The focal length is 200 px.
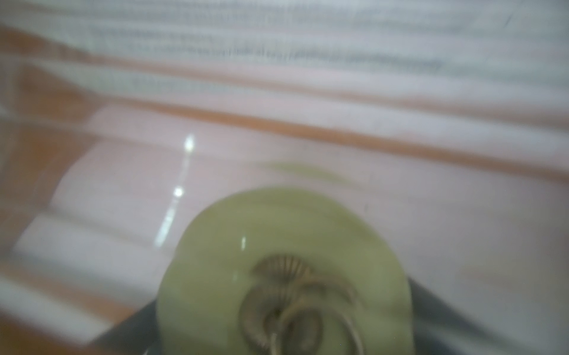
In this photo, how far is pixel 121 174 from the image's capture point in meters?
0.19

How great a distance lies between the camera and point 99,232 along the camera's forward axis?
176 mm

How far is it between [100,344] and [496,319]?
28.2 centimetres

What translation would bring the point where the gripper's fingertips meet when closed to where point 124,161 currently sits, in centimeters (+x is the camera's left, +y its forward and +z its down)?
(15.6, 10.2, -6.1)

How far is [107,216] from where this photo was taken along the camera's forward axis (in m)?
0.18

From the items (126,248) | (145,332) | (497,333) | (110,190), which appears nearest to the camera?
(145,332)

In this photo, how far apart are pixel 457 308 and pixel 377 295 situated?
12.6 cm

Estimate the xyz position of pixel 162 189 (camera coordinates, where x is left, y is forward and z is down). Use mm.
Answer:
(109, 183, 13)

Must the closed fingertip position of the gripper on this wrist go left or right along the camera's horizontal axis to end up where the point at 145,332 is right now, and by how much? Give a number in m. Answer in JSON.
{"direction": "left", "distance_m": 0.046}

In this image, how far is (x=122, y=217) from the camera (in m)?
0.18

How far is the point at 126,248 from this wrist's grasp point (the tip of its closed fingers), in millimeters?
152

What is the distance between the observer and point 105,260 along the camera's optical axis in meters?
0.17

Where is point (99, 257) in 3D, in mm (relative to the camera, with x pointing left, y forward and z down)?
(155, 169, 67)

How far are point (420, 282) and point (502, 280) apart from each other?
5.7 centimetres

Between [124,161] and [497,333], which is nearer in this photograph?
[497,333]

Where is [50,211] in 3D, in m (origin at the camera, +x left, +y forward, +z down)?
(0.219, 0.188, 0.034)

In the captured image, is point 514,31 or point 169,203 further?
point 514,31

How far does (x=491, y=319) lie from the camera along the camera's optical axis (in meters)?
0.14

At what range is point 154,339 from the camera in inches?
2.50

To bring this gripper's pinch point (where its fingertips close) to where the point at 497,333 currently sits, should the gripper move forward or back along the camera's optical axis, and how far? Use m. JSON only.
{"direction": "forward", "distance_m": 0.038}

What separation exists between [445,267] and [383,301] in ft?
0.40

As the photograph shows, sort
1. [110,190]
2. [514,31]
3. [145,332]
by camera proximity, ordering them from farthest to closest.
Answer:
[514,31], [110,190], [145,332]

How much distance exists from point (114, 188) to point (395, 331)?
0.24 metres

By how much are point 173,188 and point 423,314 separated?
0.622 feet

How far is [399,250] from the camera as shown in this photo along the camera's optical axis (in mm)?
155

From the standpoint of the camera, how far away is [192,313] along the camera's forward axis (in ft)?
0.20
